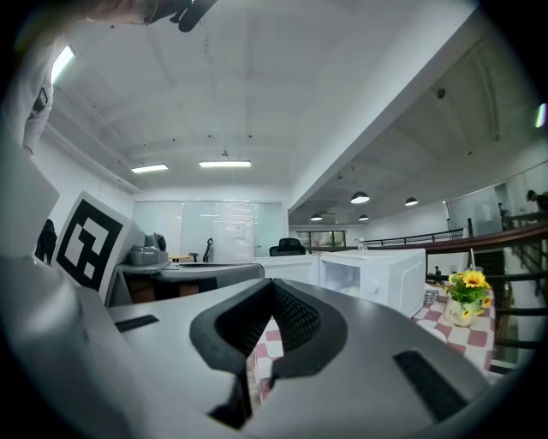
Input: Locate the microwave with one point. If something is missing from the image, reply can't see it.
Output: x=373, y=275
